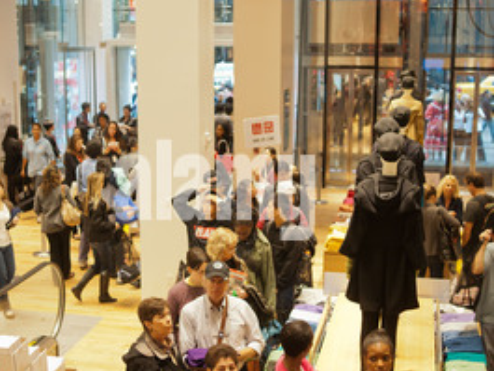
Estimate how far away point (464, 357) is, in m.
6.424
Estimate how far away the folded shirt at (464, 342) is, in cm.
667.2
